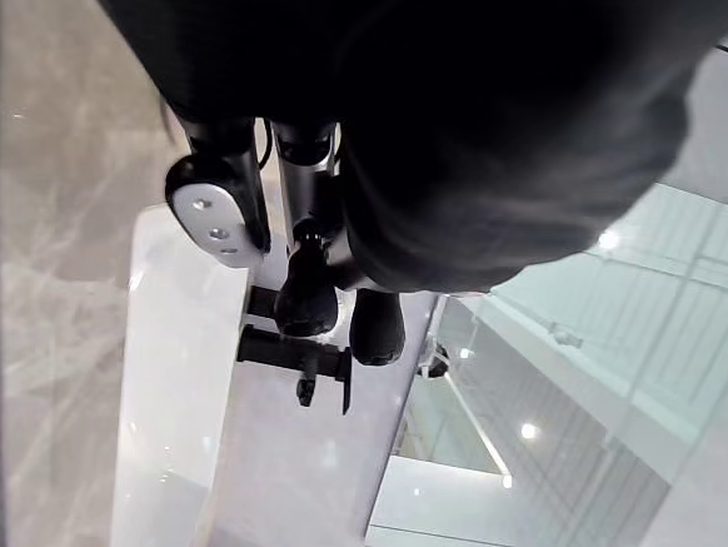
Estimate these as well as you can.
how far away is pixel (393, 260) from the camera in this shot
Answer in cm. 6.9 centimetres.
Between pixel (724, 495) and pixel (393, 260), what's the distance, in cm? 120.6 centimetres.
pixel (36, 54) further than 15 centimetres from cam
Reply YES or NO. NO.
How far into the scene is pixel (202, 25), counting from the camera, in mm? 55 millimetres.
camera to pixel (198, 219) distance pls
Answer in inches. 3.8 inches.
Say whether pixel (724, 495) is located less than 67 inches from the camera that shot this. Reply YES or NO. YES.
